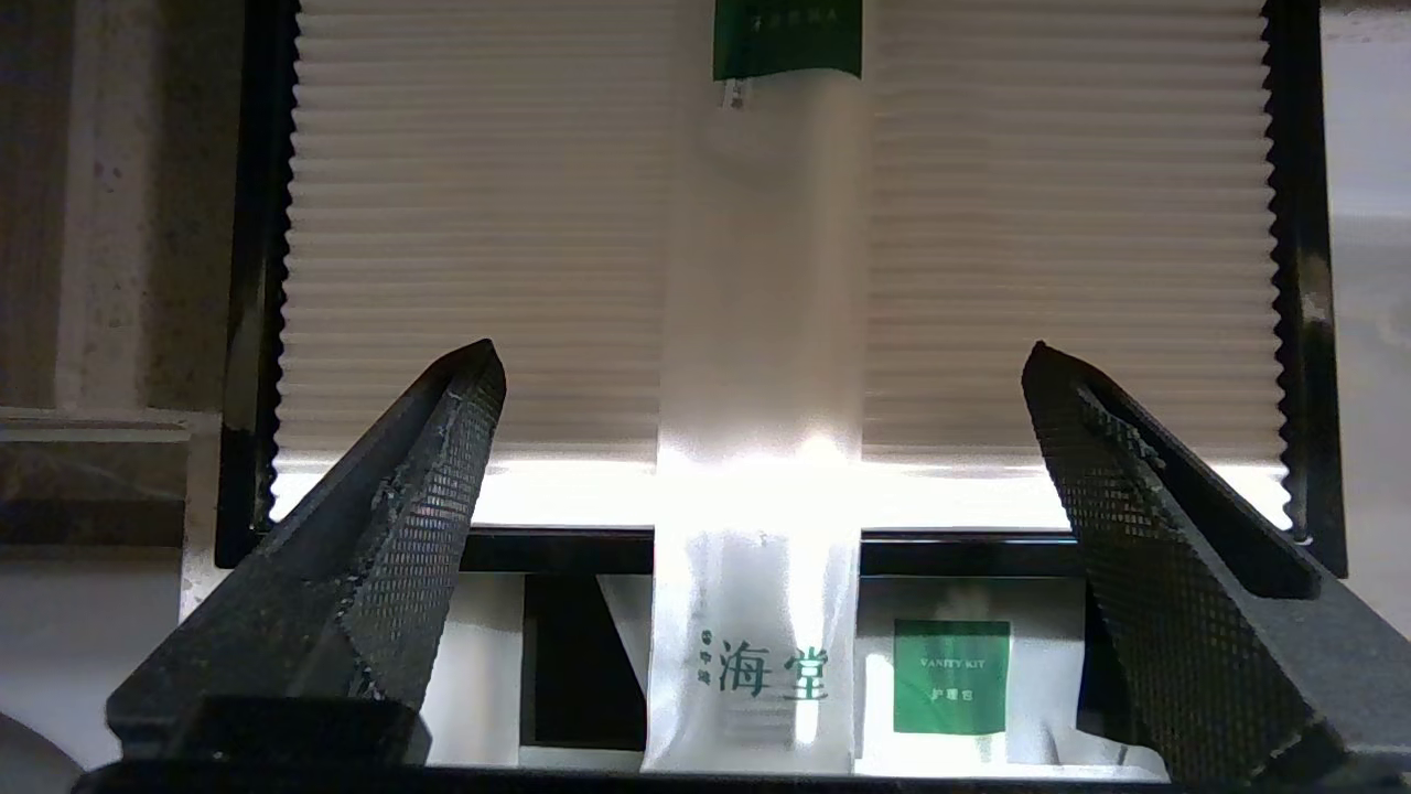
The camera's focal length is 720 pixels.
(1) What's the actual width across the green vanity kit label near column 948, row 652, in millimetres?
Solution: 28 millimeters.
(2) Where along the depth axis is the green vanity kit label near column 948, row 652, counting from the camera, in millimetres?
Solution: 179 millimeters.
